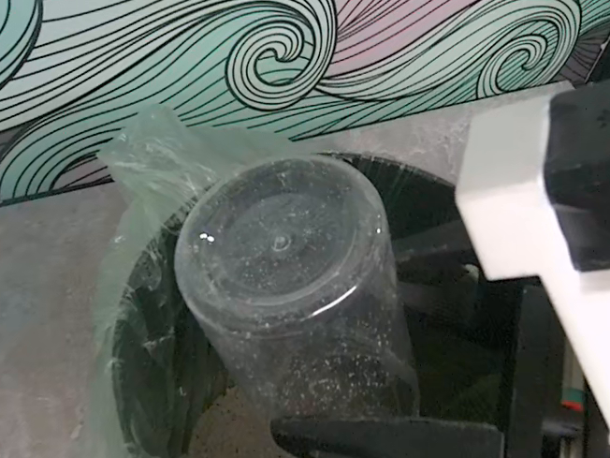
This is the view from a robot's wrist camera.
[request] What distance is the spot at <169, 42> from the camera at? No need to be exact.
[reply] 0.57 metres
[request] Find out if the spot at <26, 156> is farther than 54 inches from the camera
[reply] no
